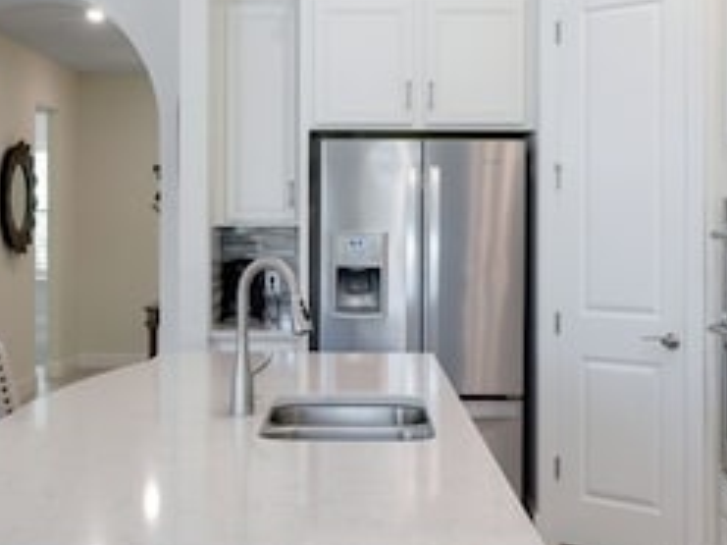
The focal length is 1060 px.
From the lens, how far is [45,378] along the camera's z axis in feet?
29.6

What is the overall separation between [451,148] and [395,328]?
0.80 meters

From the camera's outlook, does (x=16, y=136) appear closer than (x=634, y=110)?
No

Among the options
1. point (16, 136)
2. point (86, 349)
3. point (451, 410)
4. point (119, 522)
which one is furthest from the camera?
point (86, 349)

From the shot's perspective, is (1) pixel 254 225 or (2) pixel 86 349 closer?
(1) pixel 254 225

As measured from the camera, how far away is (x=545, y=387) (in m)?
4.43

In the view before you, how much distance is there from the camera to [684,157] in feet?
13.3

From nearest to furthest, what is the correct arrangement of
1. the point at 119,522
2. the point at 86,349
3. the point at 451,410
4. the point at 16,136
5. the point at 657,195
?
the point at 119,522 < the point at 451,410 < the point at 657,195 < the point at 16,136 < the point at 86,349

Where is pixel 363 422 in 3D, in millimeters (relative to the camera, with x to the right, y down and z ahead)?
(-2, 371, 2630)

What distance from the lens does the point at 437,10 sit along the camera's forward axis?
4578mm

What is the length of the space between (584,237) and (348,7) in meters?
1.42

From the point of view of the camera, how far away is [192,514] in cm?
158

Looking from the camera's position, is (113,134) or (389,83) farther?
(113,134)

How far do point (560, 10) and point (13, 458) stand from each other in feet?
10.3

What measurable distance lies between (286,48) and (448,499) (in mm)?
3349

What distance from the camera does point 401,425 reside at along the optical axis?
8.35 ft

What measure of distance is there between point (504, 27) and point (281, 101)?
104 centimetres

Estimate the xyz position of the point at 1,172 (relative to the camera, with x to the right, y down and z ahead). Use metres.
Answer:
(-2.66, -0.74, 7.68)

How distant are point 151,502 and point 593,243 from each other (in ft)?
9.66

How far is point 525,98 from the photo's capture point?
4.60 meters

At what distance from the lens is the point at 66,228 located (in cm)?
954

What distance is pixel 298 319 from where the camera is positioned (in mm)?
2576

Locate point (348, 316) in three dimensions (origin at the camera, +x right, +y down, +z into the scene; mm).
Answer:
(-65, 185, 4501)
